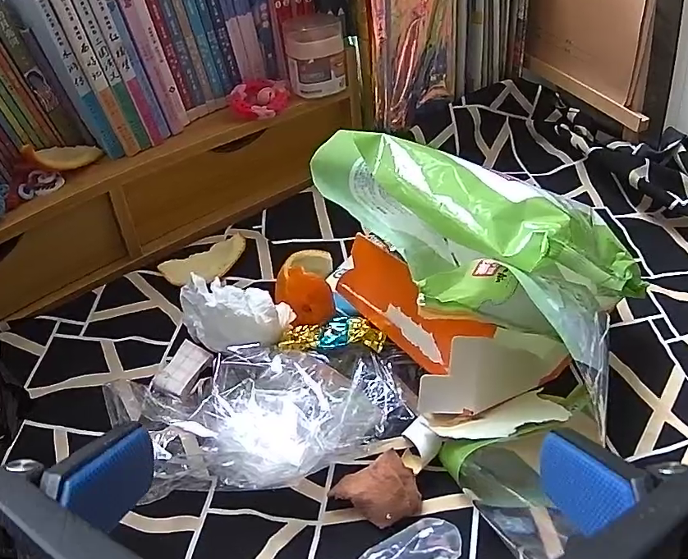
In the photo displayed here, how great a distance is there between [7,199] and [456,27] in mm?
438

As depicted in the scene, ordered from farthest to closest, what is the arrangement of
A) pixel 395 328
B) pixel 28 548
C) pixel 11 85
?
pixel 11 85
pixel 395 328
pixel 28 548

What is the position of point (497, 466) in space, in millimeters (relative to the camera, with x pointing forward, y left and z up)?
(300, -79, -97)

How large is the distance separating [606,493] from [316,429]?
225mm

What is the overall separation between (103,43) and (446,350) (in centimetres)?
33.4

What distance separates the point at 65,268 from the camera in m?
0.463

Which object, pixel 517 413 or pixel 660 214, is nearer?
pixel 517 413

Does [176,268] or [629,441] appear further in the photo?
[176,268]

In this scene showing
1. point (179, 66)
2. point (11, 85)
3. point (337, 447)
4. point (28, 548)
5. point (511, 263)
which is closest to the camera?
point (28, 548)

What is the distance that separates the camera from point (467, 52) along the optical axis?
0.578 m

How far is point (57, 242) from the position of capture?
45.0 centimetres

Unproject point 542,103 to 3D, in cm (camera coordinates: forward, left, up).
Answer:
(59.4, -20.5, 18.3)

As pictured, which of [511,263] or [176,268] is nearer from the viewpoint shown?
[511,263]

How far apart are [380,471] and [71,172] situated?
0.344 m

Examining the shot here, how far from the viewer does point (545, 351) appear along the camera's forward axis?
1.162 feet

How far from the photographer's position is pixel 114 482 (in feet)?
0.332

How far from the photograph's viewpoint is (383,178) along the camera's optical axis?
0.313 meters

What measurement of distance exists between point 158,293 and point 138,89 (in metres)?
0.164

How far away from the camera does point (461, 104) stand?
58.5 centimetres

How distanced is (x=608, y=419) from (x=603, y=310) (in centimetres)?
7.2

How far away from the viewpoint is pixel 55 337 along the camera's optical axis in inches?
16.95

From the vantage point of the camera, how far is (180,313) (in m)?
0.446

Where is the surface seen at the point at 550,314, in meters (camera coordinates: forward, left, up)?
(0.239, -0.084, -0.014)
